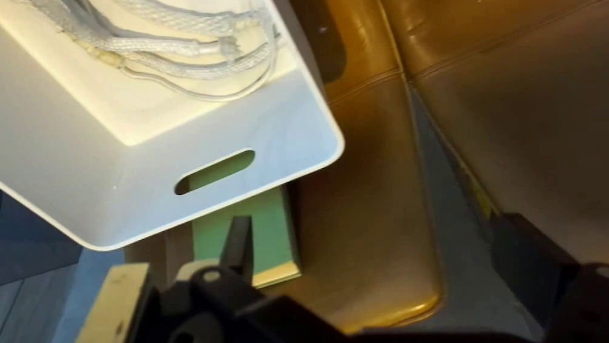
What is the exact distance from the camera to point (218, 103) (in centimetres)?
52.3

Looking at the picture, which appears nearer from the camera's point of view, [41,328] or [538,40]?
[538,40]

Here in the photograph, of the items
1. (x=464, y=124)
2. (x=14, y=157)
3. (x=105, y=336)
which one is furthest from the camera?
(x=464, y=124)

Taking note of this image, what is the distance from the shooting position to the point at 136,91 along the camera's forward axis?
0.505 metres

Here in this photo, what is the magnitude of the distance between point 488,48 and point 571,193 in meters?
0.184

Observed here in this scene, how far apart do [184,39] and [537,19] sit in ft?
1.218

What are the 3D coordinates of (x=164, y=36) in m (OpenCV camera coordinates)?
(-0.144, -0.139, 0.458)

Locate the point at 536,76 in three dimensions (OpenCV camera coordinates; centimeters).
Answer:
(23.8, -9.7, 46.6)

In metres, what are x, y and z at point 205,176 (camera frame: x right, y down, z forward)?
(-0.104, 0.005, 0.467)

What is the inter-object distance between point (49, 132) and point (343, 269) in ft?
1.099

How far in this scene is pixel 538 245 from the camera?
5.22 inches

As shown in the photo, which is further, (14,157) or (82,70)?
(82,70)

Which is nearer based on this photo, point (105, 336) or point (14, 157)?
point (105, 336)

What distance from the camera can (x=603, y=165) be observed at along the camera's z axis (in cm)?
39.8

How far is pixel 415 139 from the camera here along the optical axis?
45.5 cm

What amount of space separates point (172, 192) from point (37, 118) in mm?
157

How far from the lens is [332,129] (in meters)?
0.384

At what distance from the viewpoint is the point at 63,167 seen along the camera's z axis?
467 mm

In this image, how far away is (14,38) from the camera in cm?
45.8

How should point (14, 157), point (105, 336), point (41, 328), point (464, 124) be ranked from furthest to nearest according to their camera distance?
point (41, 328)
point (464, 124)
point (14, 157)
point (105, 336)

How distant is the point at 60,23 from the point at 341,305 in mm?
382

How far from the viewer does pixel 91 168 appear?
500 mm

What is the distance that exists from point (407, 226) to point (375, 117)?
13.3cm
